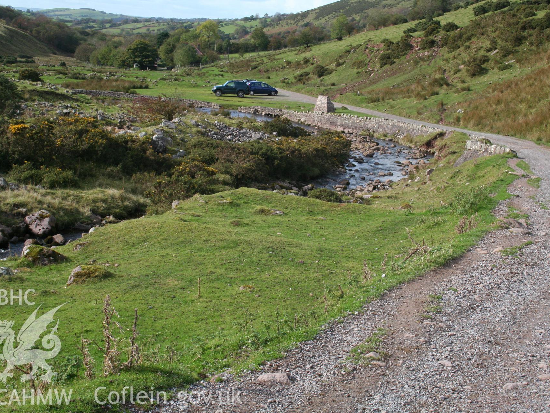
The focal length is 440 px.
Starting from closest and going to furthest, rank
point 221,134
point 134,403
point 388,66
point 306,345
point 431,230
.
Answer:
1. point 134,403
2. point 306,345
3. point 431,230
4. point 221,134
5. point 388,66

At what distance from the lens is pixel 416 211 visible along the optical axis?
58.4ft

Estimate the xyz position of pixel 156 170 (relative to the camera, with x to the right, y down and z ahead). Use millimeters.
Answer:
(-6779, -2051, 25167)

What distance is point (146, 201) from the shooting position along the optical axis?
20.9m

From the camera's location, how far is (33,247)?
489 inches

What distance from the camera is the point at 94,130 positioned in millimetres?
23946

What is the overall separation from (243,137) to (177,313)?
27156mm

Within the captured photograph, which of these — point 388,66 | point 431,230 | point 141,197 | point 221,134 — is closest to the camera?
point 431,230

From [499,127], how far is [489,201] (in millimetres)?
20333

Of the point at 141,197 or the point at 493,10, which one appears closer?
the point at 141,197

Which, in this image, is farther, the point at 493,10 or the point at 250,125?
the point at 493,10

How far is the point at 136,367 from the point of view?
6252 millimetres

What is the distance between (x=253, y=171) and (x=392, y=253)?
559 inches

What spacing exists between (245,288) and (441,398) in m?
5.78

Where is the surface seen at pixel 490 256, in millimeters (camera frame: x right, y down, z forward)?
(5312, 1228, 10664)

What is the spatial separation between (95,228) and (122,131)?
46.9 feet

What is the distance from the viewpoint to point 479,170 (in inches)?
859

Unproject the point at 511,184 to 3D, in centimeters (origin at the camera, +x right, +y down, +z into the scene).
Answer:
(966, -90, 1762)

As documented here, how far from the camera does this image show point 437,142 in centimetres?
3443

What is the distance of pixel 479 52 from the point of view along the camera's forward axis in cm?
5139

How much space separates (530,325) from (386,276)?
3.29 m

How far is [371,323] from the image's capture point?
7.77 meters
